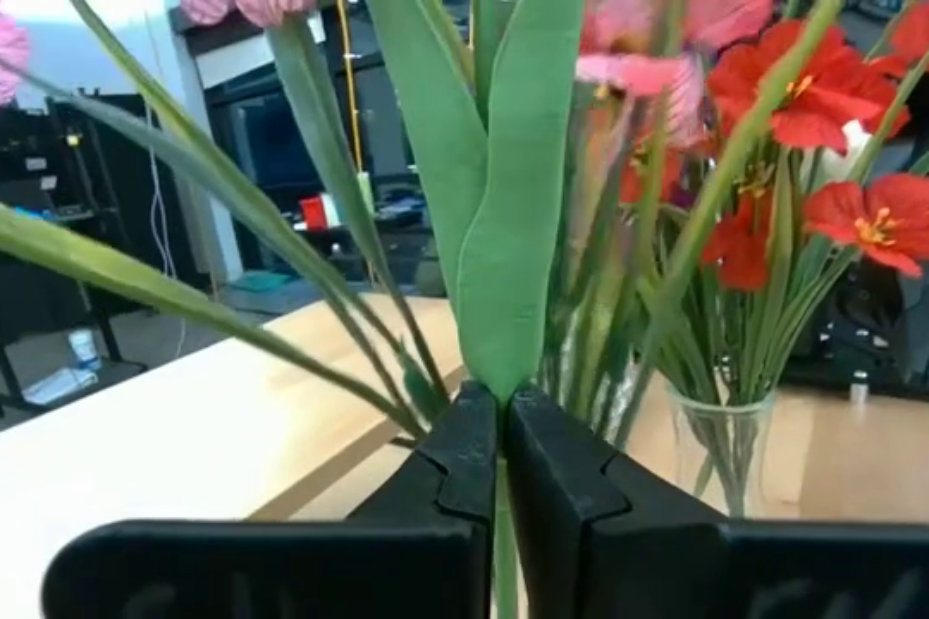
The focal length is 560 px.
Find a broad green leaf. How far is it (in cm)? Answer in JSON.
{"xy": [506, 251], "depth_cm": 10.2}
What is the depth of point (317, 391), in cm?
30.4
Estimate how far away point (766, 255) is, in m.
0.198
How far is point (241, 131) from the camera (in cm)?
406.6
